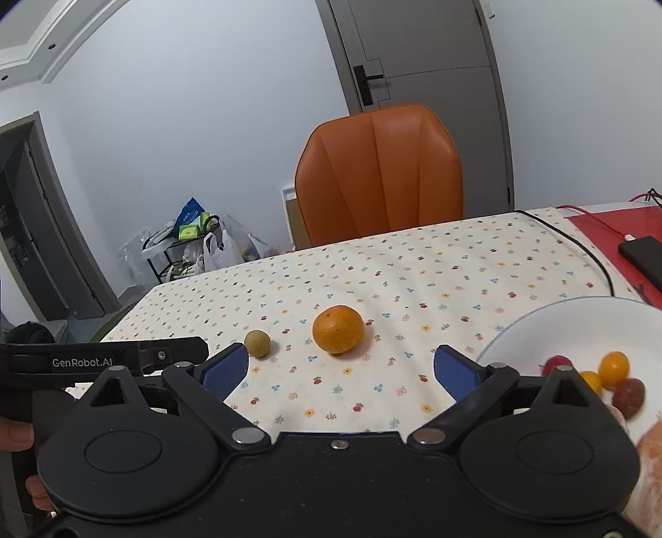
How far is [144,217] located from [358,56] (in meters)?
1.929

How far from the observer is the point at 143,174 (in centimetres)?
186.8

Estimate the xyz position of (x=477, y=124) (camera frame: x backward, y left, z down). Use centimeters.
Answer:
(-150.8, -79.3, -85.8)

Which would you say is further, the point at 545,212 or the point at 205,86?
the point at 205,86

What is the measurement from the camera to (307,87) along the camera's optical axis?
59.97 inches

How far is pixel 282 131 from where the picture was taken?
5.494ft

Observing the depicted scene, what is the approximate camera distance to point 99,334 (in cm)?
208.1

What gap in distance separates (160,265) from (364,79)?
192.6 centimetres

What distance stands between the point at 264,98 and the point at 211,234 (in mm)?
876

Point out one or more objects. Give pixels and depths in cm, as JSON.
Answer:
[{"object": "white plate", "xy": [538, 323], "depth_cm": 18.2}, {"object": "small brown-green fruit", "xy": [257, 342], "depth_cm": 28.3}]

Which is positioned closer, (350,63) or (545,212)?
(545,212)

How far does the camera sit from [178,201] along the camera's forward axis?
77.23 inches

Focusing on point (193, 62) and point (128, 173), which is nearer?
point (193, 62)

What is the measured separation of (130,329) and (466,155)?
5.904ft

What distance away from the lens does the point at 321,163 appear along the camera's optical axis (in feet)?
2.879

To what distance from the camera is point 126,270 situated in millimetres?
2307

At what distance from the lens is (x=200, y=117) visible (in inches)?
64.60

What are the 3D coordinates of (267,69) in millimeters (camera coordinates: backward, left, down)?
(-1472, 423, -1181)
